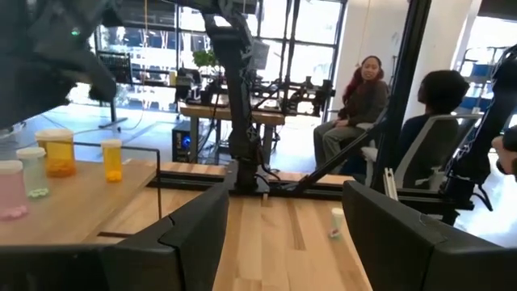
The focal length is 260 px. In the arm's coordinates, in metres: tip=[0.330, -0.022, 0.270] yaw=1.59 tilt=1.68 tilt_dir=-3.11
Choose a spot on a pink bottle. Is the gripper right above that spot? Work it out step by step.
Pink bottle: pixel (13, 197)
Going straight down, the gripper lands: below the picture
Gap right in the picture ≈ -0.277 m
Gap up in the picture ≈ 0.162 m
Picture right, in the arm's axes = (cos(yaw), sin(yaw)) = (cos(1.59), sin(1.59)) = (-0.019, 1.000)
Picture up, in the arm's axes = (-sin(yaw), cos(yaw)) = (-1.000, -0.019)
Move = gap right × picture right + gap up × picture up = -0.277 × (-0.019, 1.000) + 0.162 × (-1.000, -0.019) = (-0.157, -0.280) m
New position = tip + move = (0.330, -0.022) + (-0.157, -0.280) = (0.173, -0.302) m
Length of the move = √((-0.157)² + (-0.280)²) = 0.321 m
Lined up (within 0.02 m)? 0.321 ≥ 0.02, so no
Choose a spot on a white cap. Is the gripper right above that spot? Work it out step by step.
White cap: pixel (29, 153)
Going straight down, the gripper lands: below the picture
Gap right in the picture ≈ -0.288 m
Gap up in the picture ≈ 0.201 m
Picture right, in the arm's axes = (cos(yaw), sin(yaw)) = (cos(1.59), sin(1.59)) = (-0.019, 1.000)
Picture up, in the arm's axes = (-sin(yaw), cos(yaw)) = (-1.000, -0.019)
Move = gap right × picture right + gap up × picture up = -0.288 × (-0.019, 1.000) + 0.201 × (-1.000, -0.019) = (-0.196, -0.292) m
New position = tip + move = (0.330, -0.022) + (-0.196, -0.292) = (0.134, -0.314) m
Length of the move = √((-0.196)² + (-0.292)²) = 0.352 m
Lined up (within 0.02 m)? 0.352 ≥ 0.02, so no
